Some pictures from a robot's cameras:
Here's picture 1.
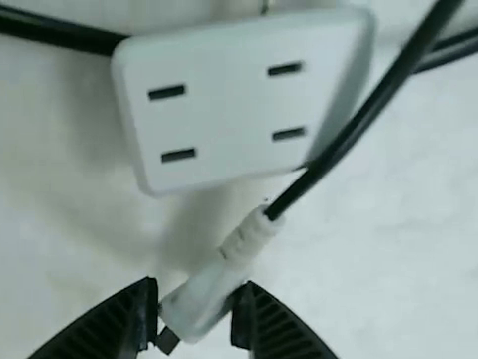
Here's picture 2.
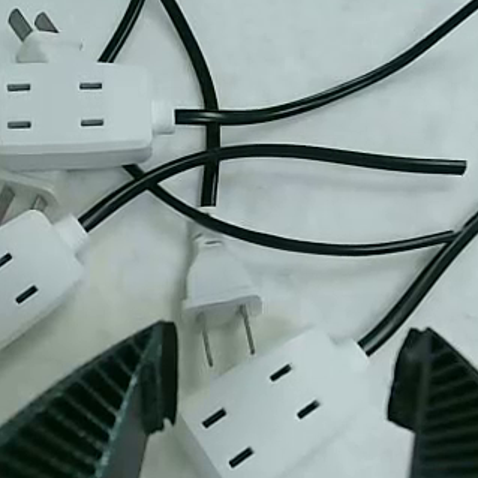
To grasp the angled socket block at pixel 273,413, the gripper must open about 2.9 centimeters.
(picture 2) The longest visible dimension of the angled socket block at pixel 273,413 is 5.7 centimeters.
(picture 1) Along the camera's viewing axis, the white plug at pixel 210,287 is 12.1 centimeters out.
